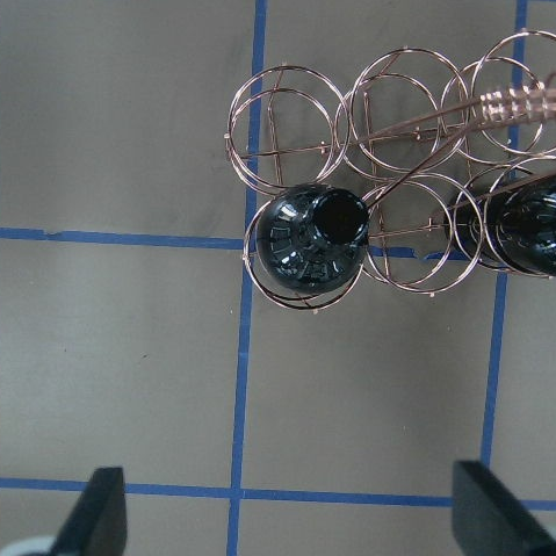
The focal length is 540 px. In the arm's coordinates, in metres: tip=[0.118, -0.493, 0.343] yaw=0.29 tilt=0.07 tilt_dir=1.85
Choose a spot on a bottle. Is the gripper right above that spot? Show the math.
Bottle: pixel (295, 218)
Where the gripper would land: (259, 331)
Error right in the picture ≈ 0.017 m
Error up in the picture ≈ 0.088 m
Picture right, in the arm's axes = (cos(yaw), sin(yaw)) = (cos(0.29), sin(0.29)) = (0.958, 0.286)
Picture up, in the arm's axes = (-sin(yaw), cos(yaw)) = (-0.286, 0.958)
Move = error right × picture right + error up × picture up = 0.017 × (0.958, 0.286) + 0.088 × (-0.286, 0.958) = (-0.009, 0.089) m
Target = tip + move = (0.118, -0.493) + (-0.009, 0.089) = (0.109, -0.404) m
Distance to move = √((-0.009)² + 0.089²) = 0.089 m
Lined up (within 0.02 m)? 0.089 ≥ 0.02, so no
